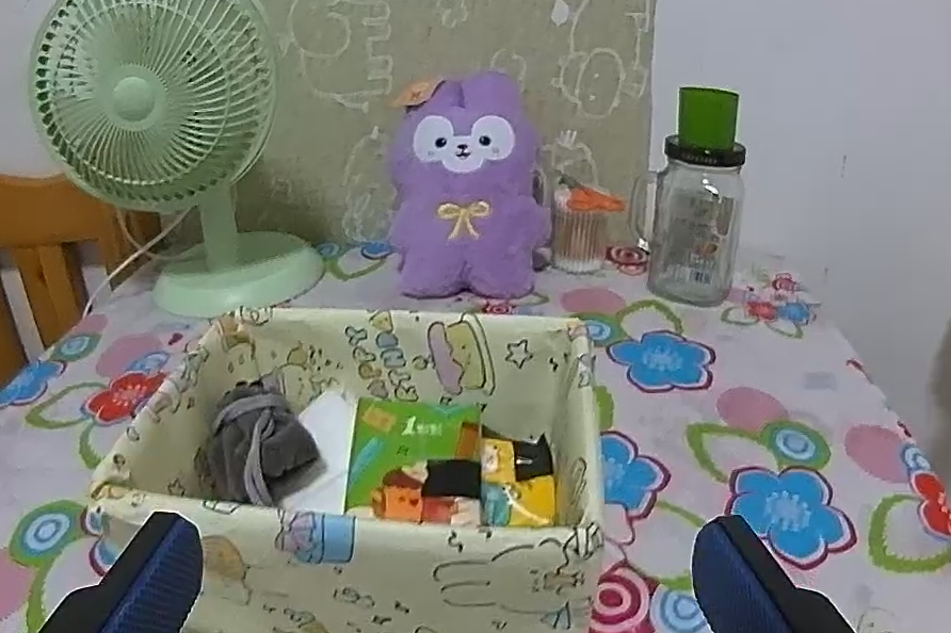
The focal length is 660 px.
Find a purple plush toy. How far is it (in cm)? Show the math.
Pixel: (468, 188)
Endpoints: (393, 185), (535, 185)
Size in the image = 535 - 393 = 142 px
True size ≈ 12.9 cm
Depth = focal length × true size / size in the image = 660 × 12.9 / 142 = 60.0 cm
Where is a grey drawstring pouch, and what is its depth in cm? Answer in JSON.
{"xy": [255, 449], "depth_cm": 28.8}
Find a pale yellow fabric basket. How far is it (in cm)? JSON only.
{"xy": [345, 593], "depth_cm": 22.8}
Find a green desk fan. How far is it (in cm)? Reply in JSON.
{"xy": [159, 113], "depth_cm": 44.3}
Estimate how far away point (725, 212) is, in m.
0.52
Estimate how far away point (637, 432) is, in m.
0.41
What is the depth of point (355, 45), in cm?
62.2
